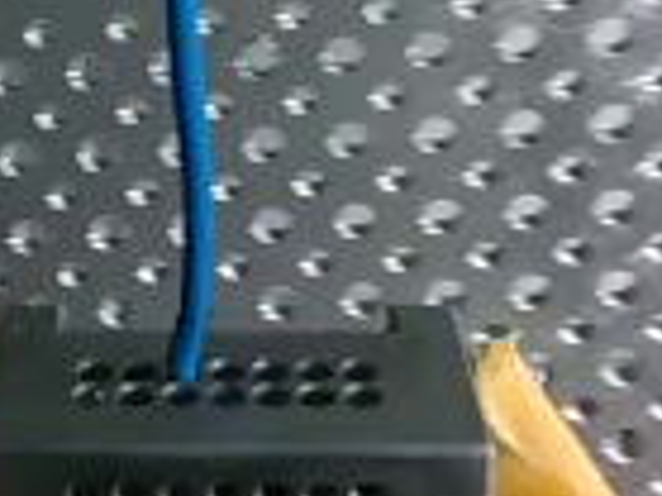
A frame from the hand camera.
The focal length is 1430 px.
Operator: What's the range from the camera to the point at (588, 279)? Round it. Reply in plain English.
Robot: I'd say 34 cm.
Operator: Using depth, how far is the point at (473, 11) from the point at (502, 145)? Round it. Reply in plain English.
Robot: I get 3 cm.
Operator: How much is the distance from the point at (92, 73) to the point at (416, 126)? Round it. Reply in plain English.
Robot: About 8 cm apart.
